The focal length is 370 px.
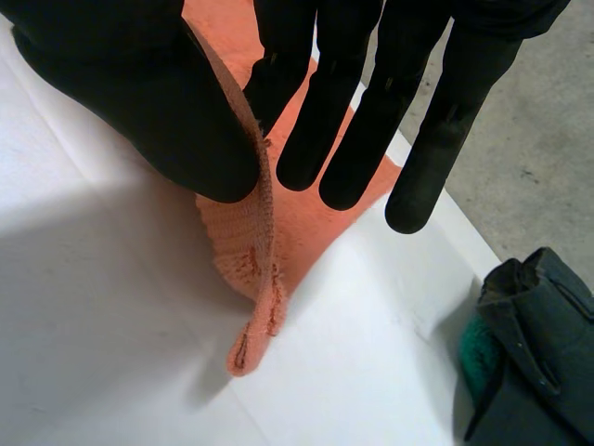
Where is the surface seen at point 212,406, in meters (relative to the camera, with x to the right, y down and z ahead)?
(-0.030, 0.069, 0.135)

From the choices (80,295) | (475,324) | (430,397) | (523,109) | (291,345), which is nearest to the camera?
(80,295)

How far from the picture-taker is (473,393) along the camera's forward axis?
0.259 meters

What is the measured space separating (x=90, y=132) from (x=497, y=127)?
55.9 cm

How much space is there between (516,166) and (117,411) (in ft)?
1.959

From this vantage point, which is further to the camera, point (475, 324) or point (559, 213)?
point (559, 213)

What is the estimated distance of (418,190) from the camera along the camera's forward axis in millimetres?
115

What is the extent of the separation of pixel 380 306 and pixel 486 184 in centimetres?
42.1

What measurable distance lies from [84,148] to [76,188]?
2.3 cm

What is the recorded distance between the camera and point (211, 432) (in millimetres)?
130

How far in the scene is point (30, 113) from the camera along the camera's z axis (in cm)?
15.1

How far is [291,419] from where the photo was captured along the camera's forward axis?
6.10 inches

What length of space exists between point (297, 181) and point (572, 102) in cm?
53.6

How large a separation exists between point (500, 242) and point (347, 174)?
555 mm

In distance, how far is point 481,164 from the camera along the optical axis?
569mm

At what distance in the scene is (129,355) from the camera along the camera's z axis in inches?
4.92

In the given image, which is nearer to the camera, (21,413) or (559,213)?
(21,413)

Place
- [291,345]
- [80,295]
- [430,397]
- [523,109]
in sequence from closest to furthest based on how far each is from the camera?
[80,295], [291,345], [430,397], [523,109]

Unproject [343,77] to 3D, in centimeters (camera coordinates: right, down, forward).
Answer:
(1.8, -5.0, 12.9)

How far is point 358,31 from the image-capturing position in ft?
0.386

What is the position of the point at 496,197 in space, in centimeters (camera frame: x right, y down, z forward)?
(31.7, -3.5, 57.0)

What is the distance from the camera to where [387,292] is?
0.878 ft

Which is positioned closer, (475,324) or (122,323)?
(122,323)
